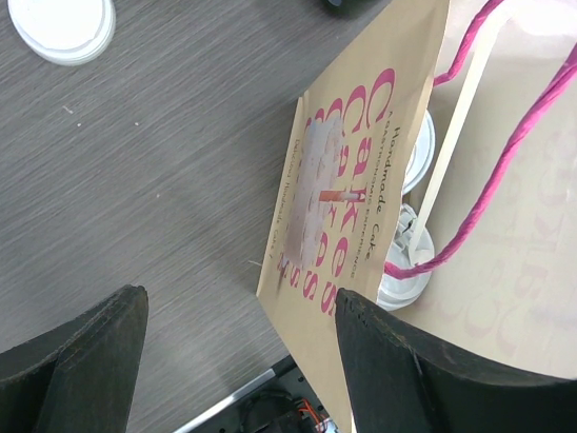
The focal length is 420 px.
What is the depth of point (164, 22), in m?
0.399
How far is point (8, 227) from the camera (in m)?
0.407
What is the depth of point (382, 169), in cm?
18.5
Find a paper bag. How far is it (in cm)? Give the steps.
Location: (359, 117)
Endpoints: (301, 367), (384, 9)
Size in the image = √((384 − 301)² + (367 − 9)²) = 367 px
True size ≈ 20.1 cm
Distance from the camera = focal length × true size / size in the image = 420 × 20.1 / 367 = 23.0 cm
